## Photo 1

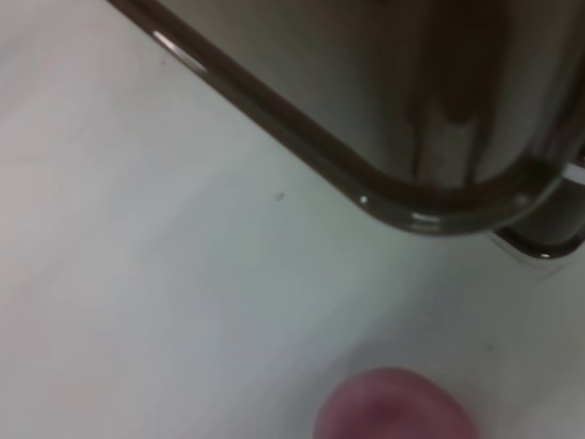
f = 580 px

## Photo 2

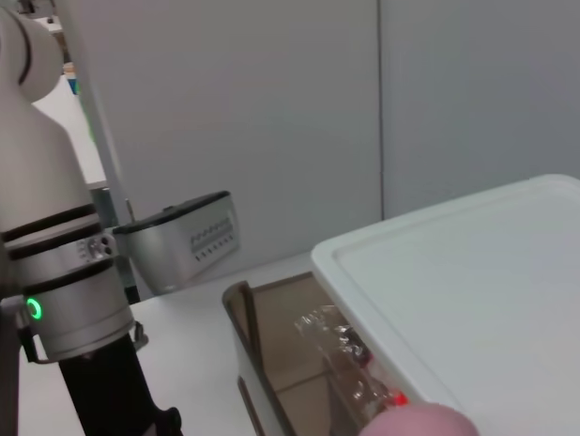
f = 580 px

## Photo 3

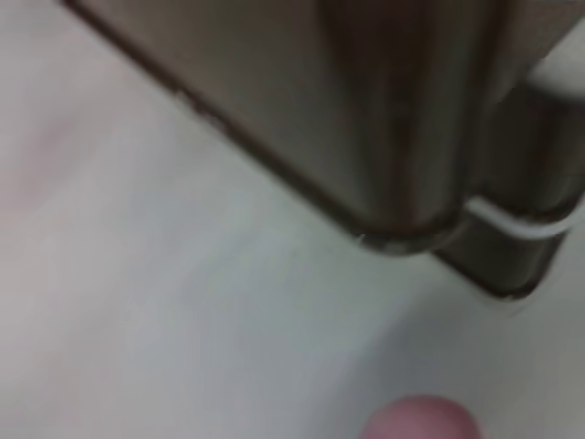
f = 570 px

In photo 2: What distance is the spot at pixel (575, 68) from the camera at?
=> 57.5 cm
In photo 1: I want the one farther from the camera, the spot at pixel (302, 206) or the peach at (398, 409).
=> the spot at pixel (302, 206)
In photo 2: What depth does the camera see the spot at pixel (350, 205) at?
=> 93.4 cm
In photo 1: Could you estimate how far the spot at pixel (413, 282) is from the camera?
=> 28.5 cm
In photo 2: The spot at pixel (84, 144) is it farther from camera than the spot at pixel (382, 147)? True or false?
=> true
